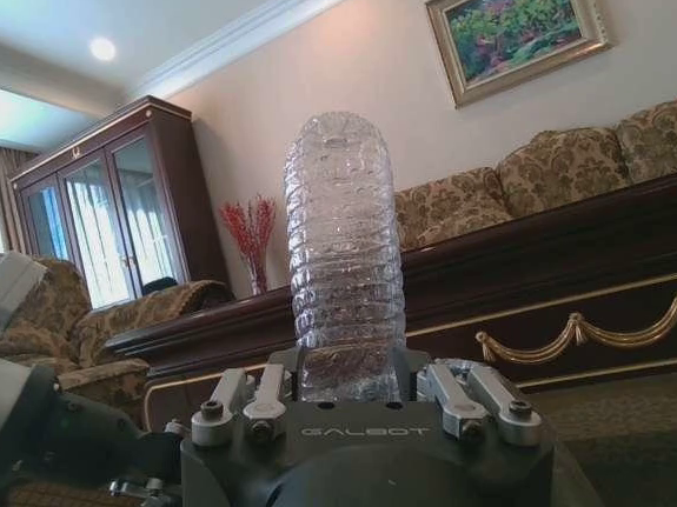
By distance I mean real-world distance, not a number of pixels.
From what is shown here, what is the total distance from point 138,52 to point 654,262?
3.61 metres

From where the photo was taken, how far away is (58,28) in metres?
2.84

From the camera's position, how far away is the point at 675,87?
90.02 inches

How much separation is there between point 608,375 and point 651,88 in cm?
237.7

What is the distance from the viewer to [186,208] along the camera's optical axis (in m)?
3.11

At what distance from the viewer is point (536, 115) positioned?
8.316 ft

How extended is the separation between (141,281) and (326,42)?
2.04m

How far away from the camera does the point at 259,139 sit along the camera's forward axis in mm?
3217

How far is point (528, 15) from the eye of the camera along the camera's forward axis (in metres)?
2.53

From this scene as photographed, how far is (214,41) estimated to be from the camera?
10.904 feet

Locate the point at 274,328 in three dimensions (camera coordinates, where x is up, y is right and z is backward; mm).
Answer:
(-116, -98, -709)

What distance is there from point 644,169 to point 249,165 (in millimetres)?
2332

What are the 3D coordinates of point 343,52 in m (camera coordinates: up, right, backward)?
(1.297, 0.029, -2.969)

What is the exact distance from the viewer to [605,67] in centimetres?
240.4

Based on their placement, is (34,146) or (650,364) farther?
(34,146)

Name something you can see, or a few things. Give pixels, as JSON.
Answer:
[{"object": "bottle", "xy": [346, 259]}]

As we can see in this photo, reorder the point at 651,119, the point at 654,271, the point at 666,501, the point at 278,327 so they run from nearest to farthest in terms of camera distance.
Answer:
the point at 654,271 → the point at 278,327 → the point at 666,501 → the point at 651,119
